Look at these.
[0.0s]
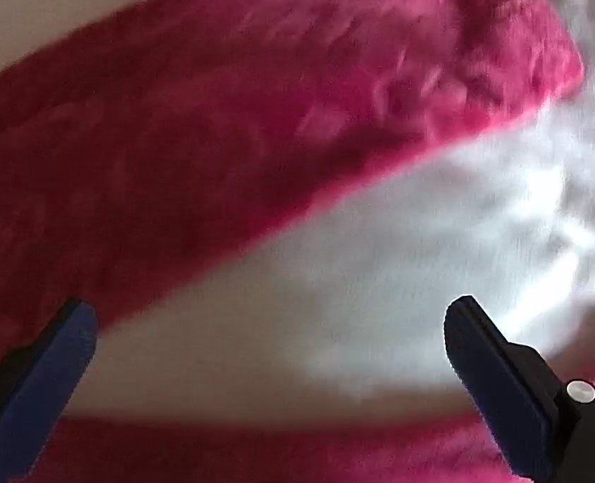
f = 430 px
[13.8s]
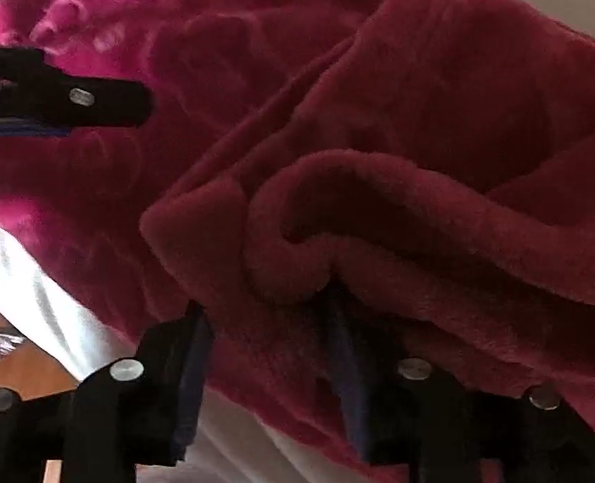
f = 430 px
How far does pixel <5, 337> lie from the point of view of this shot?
Around 0.997 m.

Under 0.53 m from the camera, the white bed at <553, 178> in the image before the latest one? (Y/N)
Y.

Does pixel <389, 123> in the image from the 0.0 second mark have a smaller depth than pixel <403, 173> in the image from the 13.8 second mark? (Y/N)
N.

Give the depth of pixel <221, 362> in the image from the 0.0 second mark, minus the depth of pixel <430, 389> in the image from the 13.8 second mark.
0.157 m.

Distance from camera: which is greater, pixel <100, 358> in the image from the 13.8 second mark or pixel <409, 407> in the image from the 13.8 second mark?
Pixel <100, 358> in the image from the 13.8 second mark.

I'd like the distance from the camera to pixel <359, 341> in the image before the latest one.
Around 0.234 m.

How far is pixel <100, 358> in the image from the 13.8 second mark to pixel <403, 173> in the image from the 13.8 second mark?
Around 0.215 m.

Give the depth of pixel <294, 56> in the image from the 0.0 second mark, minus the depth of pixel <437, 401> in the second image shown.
0.171 m.

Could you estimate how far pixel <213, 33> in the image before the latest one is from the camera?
Around 0.258 m.

